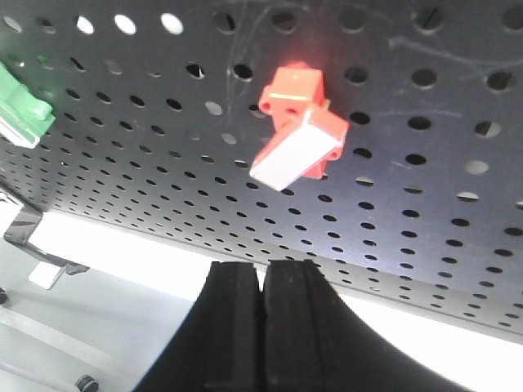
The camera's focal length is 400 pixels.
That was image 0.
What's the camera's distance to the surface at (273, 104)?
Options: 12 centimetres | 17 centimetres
12 centimetres
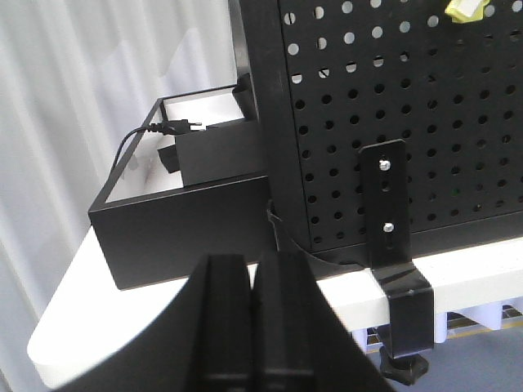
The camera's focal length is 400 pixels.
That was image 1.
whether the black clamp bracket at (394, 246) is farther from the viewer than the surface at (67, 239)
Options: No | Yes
No
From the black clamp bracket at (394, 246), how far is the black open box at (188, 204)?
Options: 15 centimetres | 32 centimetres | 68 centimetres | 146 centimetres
15 centimetres
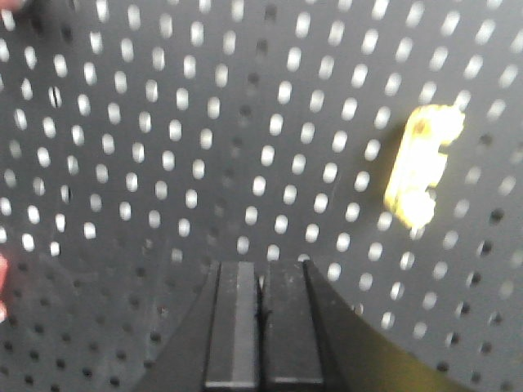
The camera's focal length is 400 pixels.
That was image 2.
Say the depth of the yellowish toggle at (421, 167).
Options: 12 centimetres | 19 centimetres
19 centimetres
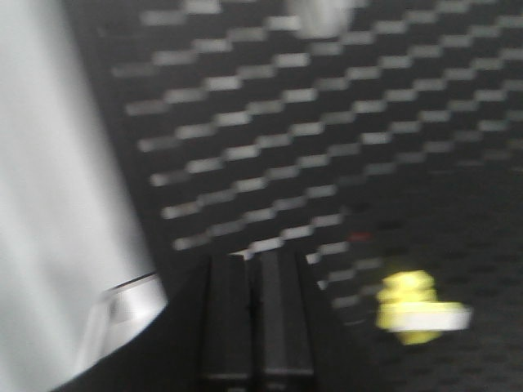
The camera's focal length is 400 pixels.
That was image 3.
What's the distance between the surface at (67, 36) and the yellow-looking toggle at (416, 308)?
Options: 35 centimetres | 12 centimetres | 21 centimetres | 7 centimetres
21 centimetres
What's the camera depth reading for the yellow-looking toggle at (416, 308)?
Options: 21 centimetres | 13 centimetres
21 centimetres
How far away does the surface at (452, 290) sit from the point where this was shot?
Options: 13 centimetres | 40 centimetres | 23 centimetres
23 centimetres
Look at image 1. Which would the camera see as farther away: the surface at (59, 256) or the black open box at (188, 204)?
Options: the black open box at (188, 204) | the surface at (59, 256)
the surface at (59, 256)
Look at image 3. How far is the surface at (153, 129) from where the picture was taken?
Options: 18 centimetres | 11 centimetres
18 centimetres
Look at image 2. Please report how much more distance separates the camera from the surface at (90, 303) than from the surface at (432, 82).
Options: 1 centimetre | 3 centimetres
3 centimetres
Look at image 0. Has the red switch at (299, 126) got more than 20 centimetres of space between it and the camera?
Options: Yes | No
No
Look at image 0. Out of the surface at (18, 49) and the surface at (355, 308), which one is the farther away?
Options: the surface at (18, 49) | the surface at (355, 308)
the surface at (355, 308)
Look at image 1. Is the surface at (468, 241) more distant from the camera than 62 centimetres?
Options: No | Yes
No
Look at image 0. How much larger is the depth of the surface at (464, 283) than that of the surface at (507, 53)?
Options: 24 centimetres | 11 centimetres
11 centimetres
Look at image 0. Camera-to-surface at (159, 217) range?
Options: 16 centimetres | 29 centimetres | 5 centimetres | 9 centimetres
29 centimetres
